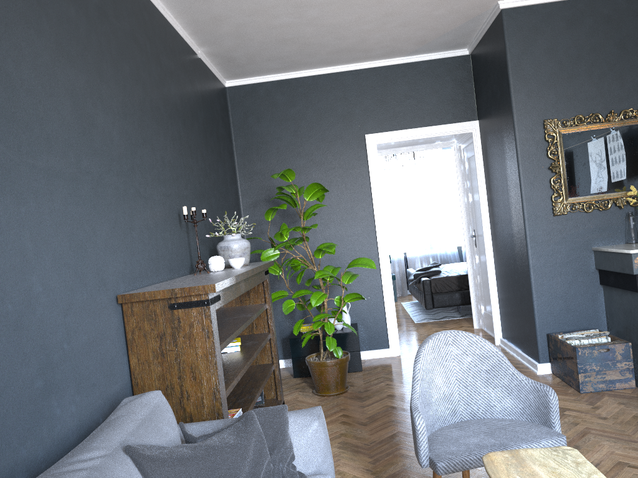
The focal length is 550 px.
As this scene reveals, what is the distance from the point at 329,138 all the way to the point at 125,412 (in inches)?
162

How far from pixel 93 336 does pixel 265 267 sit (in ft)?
5.82

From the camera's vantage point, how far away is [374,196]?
5.60 meters

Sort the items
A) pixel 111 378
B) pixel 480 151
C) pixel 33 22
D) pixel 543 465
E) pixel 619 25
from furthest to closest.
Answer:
1. pixel 480 151
2. pixel 619 25
3. pixel 111 378
4. pixel 33 22
5. pixel 543 465

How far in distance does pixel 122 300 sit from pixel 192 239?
4.54 feet

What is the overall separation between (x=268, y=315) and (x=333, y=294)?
5.01 feet

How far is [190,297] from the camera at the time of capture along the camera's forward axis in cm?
252

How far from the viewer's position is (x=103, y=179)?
2.53 metres

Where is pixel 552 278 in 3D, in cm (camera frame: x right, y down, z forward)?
(188, 25, 445)

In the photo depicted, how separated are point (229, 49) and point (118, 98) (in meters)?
2.16

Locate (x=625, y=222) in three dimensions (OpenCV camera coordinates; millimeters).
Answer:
(2443, -202, 4407)

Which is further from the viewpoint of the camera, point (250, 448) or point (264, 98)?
point (264, 98)

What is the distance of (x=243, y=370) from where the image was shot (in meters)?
3.20

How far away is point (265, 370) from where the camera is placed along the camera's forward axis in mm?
4114

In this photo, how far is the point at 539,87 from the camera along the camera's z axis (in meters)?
4.41

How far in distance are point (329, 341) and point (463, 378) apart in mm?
1970

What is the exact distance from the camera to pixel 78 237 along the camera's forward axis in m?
2.24

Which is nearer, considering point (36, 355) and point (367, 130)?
point (36, 355)

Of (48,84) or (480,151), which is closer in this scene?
(48,84)

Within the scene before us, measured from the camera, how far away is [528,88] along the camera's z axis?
4.42 m

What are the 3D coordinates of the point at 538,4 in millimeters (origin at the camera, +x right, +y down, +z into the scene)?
(1739, -1938, 4387)

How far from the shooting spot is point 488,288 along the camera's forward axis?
6062 millimetres

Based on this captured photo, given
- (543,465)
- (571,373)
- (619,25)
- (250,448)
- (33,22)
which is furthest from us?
(619,25)
